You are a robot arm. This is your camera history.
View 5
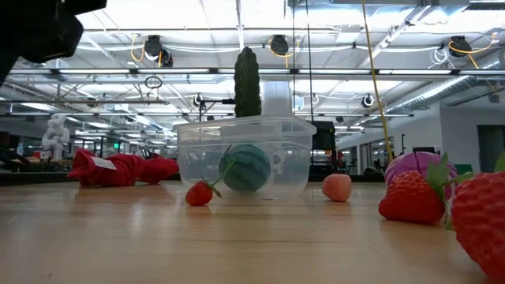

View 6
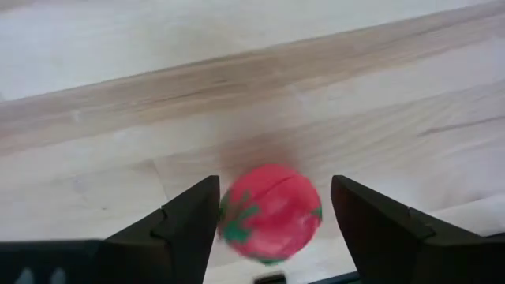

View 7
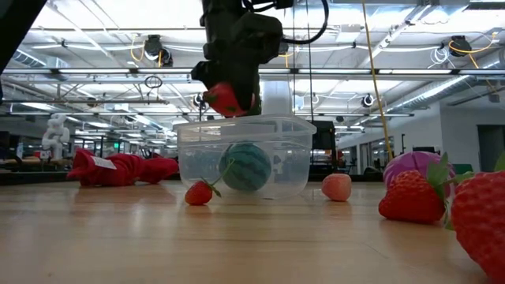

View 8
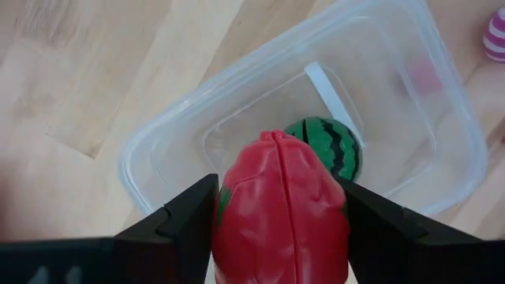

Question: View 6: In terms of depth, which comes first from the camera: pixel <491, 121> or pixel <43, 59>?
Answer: Pixel <43, 59>.

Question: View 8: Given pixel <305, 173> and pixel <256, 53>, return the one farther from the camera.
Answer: It would be pixel <256, 53>.

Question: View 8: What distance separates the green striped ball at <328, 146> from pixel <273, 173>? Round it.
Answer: 0.09 meters

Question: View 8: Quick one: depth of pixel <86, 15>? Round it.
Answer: Close to 0.19 meters.

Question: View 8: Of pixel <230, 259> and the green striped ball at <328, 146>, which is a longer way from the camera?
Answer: That's the green striped ball at <328, 146>.

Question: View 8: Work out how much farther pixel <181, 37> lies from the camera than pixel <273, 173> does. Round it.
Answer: Estimated 0.12 meters.

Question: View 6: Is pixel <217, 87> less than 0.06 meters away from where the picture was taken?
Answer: No

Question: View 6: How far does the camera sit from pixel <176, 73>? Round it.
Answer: Looks like 0.13 meters.

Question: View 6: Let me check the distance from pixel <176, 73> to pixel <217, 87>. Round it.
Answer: It's about 0.02 meters.

